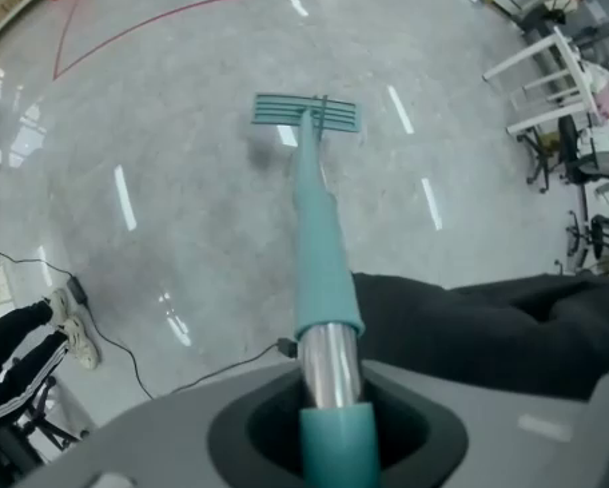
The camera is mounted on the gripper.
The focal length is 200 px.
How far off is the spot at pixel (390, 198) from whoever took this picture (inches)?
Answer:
31.7 inches
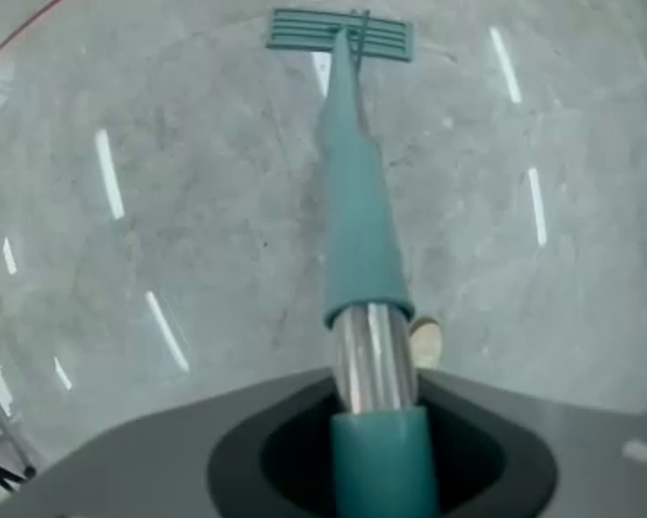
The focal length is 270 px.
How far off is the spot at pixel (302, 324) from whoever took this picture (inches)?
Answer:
25.1 inches
